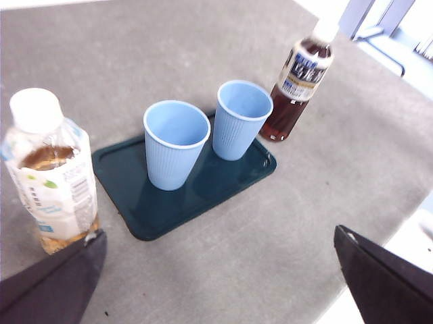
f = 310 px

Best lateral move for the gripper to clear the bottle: right.
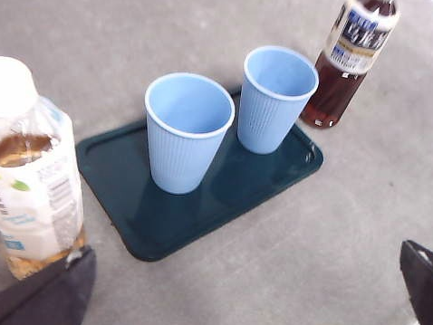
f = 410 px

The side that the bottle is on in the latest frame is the left.
